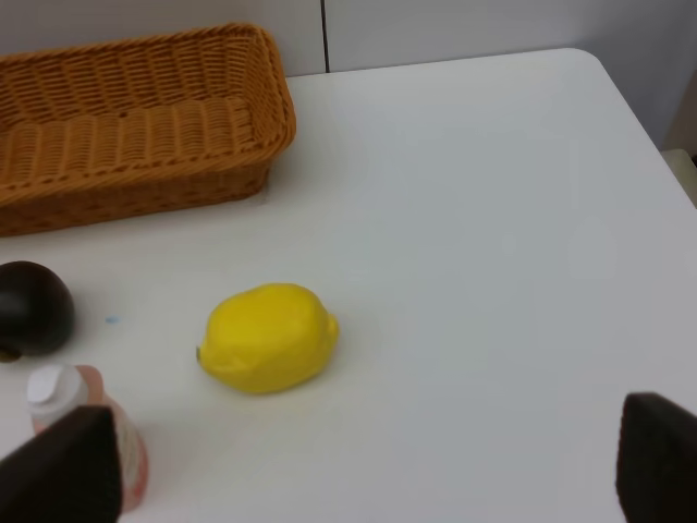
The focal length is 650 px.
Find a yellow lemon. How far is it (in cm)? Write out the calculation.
Position in the image: (272, 335)
Opposite edges: (199, 362), (334, 317)
Span in the image = √((334 − 199)² + (362 − 317)²) = 142 px
Physical span ≈ 8.8 cm
Depth = focal length × physical span ÷ span in the image = 650 × 8.8 ÷ 142 = 40.3 cm
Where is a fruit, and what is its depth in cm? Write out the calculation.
Position in the image: (37, 309)
Opposite edges: (37, 265), (37, 354)
Span in the image = 354 − 265 = 89 px
Physical span ≈ 5.9 cm
Depth = focal length × physical span ÷ span in the image = 650 × 5.9 ÷ 89 = 43.1 cm
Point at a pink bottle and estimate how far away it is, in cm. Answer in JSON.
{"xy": [59, 387], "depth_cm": 30.9}
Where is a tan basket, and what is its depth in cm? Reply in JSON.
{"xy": [138, 125], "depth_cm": 61.4}
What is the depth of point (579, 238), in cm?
50.9
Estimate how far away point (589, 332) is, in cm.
45.2
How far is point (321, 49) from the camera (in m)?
0.655
